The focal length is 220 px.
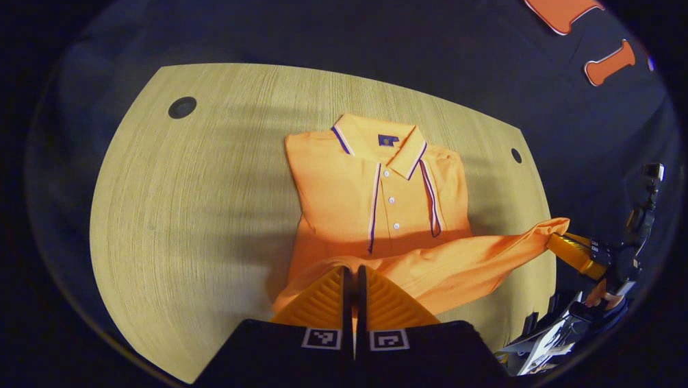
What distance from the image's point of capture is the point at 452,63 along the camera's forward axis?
1.186 ft

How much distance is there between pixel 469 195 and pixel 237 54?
58.9cm

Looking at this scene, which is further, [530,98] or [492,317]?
[530,98]

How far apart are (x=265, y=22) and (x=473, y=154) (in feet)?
1.807

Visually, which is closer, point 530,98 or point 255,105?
point 255,105

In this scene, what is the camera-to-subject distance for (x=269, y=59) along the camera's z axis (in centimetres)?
36.3

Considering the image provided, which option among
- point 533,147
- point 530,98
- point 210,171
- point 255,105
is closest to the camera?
point 210,171

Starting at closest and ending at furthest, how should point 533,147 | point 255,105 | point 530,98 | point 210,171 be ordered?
point 210,171
point 255,105
point 530,98
point 533,147

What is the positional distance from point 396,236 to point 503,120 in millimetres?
606

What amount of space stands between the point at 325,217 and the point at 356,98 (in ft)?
0.926

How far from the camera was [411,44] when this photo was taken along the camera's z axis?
324mm

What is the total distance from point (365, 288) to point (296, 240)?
177 millimetres

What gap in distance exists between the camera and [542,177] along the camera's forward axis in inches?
25.64

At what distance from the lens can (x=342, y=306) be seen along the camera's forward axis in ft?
0.322

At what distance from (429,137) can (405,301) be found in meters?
0.402

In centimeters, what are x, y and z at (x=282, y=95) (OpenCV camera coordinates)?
(-11.8, -20.5, 36.0)

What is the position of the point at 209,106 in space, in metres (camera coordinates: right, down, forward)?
(-0.246, -0.171, 0.310)

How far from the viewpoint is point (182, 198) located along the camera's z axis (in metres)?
0.250

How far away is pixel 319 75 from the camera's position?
1.326 ft

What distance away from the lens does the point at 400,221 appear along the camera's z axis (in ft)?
1.071

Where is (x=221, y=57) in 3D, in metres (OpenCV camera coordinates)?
(-0.274, -0.324, 0.331)

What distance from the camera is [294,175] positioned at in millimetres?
307
